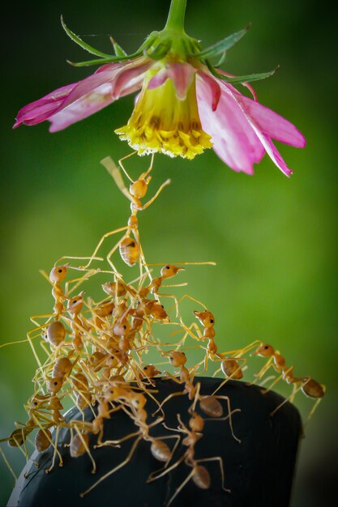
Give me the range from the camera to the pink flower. 10.9 cm
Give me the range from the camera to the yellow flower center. 10.9 cm
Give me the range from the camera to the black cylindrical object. 9.5 cm
